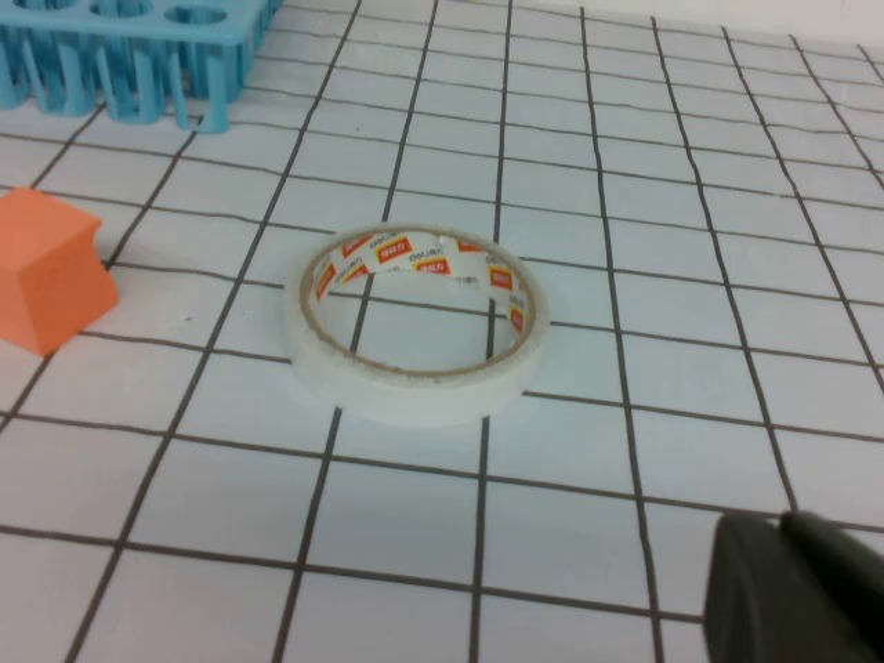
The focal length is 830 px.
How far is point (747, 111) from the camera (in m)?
0.509
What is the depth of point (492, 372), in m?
0.290
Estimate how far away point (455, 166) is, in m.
0.422
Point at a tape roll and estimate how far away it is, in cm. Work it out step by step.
Pixel: (391, 394)
Endpoints: (286, 325), (547, 325)
Size in the image = 547 − 286 = 261 px
Actual size ≈ 9.6 cm
Distance from the camera = focal length × actual size ÷ size in the image = 830 × 9.6 ÷ 261 = 30.5 cm
